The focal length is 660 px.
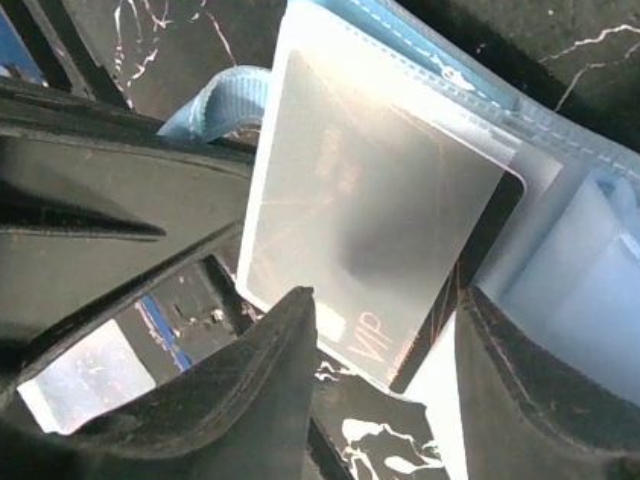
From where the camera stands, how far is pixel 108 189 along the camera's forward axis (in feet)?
0.51

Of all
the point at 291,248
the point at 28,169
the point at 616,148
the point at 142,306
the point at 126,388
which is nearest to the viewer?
the point at 616,148

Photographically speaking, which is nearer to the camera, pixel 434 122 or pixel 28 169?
pixel 434 122

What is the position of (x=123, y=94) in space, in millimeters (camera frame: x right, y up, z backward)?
(-71, 53, -247)

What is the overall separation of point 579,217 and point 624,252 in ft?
0.03

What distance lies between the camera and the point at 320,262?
0.538 ft

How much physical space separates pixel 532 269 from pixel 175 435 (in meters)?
0.08

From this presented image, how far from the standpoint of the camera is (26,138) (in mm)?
143

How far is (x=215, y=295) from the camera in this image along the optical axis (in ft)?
0.92

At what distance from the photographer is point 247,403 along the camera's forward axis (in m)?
0.08

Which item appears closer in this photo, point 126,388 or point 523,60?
point 523,60

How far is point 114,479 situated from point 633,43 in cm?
9.8

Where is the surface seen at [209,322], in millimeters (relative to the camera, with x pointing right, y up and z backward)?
(-47, -35, -292)

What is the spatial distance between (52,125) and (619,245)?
0.12 m

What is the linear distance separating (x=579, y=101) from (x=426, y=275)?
5.1 cm

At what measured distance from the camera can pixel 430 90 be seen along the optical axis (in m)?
0.12

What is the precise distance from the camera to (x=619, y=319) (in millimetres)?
119

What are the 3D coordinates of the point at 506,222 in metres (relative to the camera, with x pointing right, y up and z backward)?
(0.037, 0.003, -0.126)

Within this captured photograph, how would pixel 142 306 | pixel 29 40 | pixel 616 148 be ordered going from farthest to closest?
pixel 142 306, pixel 29 40, pixel 616 148

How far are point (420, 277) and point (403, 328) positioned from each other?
1.9 cm

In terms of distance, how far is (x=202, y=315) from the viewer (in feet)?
0.97

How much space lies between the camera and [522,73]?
120 mm
